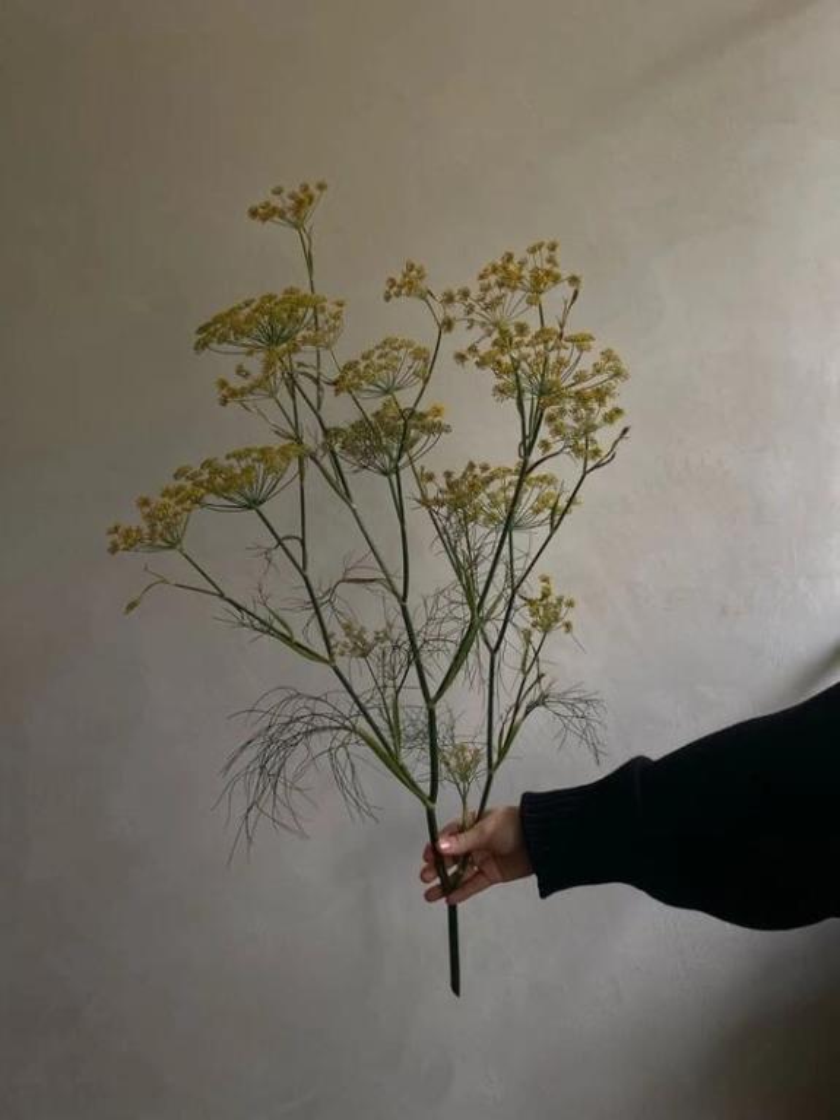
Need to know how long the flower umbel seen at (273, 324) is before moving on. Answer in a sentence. The maximum extent of the flower umbel seen at (273, 324) is roughly 0.13 m.
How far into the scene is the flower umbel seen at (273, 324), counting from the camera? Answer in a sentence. The flower umbel seen at (273, 324) is at a depth of 1.47 m.
